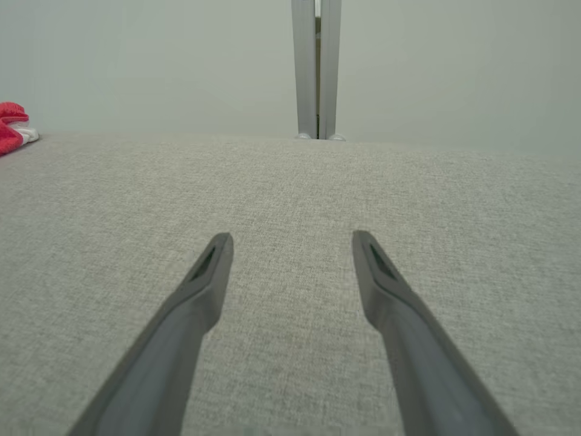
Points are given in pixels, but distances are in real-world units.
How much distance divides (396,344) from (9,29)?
97.7 cm

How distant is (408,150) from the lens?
10.86 inches

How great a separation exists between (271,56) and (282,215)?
17.70 inches

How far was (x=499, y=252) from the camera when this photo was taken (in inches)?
6.43

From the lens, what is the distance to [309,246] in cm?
17.2

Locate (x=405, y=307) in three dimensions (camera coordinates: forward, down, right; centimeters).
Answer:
(7.7, 2.3, 2.9)

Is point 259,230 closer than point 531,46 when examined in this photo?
Yes

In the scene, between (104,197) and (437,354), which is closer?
(437,354)

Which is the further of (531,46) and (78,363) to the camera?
(531,46)

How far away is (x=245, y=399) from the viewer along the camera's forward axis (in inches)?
4.43

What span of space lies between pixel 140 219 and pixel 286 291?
116mm

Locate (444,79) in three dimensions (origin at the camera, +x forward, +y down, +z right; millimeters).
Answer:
(491, -227, 253)

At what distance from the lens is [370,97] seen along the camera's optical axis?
540 millimetres

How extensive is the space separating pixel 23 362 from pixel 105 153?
22.3 cm

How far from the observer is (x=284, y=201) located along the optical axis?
0.206 metres

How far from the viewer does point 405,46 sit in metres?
0.476

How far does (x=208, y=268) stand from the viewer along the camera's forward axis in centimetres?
8.9

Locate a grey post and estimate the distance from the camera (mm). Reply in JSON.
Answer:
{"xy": [305, 68], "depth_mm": 538}
